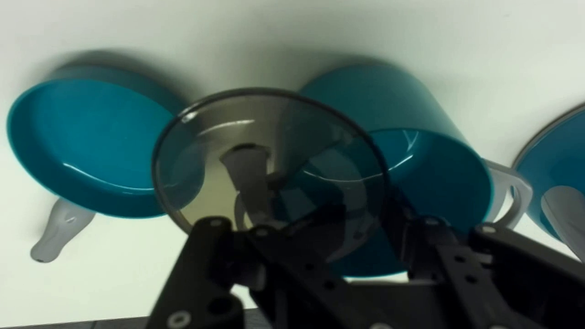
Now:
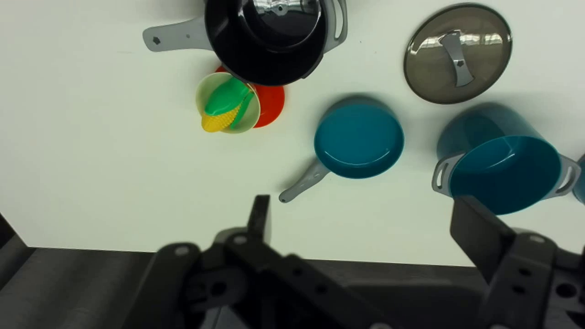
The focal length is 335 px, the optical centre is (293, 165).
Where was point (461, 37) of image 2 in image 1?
out of view
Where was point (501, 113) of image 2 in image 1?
[380, 77]
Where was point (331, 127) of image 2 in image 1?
[61, 125]
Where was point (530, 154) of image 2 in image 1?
[440, 152]
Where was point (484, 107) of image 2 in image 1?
[348, 65]
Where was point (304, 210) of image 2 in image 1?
[103, 259]
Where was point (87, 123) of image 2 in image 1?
out of view
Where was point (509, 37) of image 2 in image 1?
out of view
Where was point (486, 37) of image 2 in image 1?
out of view
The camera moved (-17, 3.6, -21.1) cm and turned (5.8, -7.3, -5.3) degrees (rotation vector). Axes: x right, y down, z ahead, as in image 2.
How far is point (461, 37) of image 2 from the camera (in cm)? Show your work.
Match in image 1: out of view, so can't triangulate
Depth ≈ 36.5 cm
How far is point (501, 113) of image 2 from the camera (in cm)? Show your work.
Match in image 1: (380, 77)
Lens distortion: small
With the camera's turn undone = (380, 77) rotated by (-5.8, 7.3, 5.3) degrees = (432, 120)
Disparity in x = 432 - 501 = -69 px
Pixels from centre = 432 - 293 = 139 px
Depth = (focal length · move right - pixels from centre · move ahead) / disparity = (335 · (-17) - 139 · (-21.1)) / (-69) = (-5695 - (-2932.9)) / (-69) = -2762.1 / (-69) = 40.0 cm
